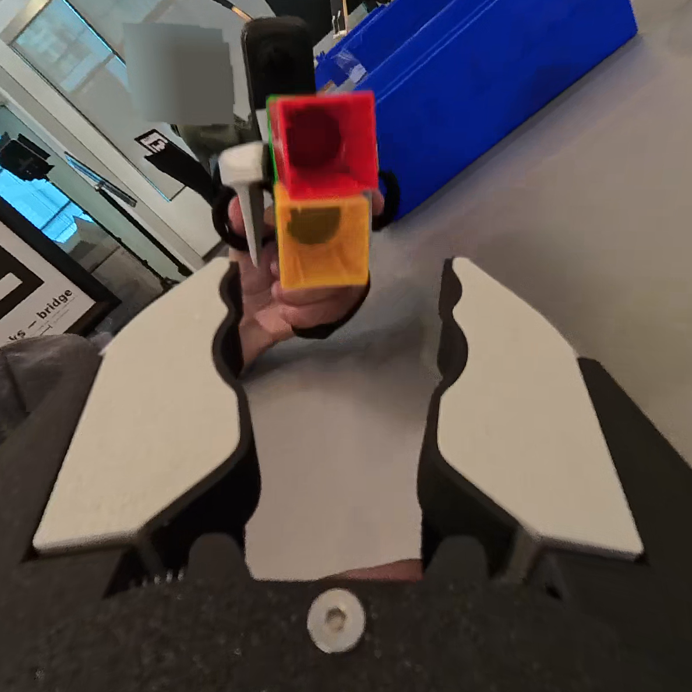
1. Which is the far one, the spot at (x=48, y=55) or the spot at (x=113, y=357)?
spot at (x=48, y=55)
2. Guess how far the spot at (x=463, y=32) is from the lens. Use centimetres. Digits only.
35.7
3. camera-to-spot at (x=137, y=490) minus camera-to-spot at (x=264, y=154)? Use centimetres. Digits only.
-12.4
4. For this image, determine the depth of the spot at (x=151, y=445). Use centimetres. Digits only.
7.4
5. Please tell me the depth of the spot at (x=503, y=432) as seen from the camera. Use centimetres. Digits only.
7.7
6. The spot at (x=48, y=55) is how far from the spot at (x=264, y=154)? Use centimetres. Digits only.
564.6
